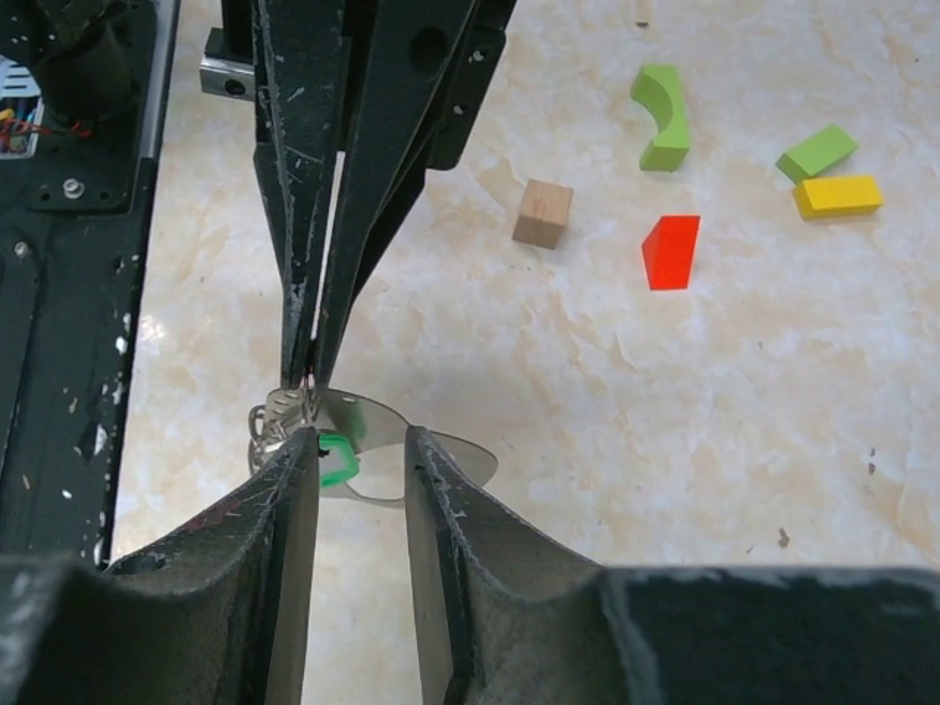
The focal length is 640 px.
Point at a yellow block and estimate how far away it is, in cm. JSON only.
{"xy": [830, 197], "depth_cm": 43.0}
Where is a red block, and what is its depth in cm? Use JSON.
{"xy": [674, 234], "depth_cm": 40.0}
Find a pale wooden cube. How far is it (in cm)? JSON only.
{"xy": [545, 201], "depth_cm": 40.7}
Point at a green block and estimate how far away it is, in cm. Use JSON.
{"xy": [830, 146], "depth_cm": 44.5}
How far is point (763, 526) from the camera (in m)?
0.360
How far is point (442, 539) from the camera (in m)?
0.086
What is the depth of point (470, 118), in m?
0.175
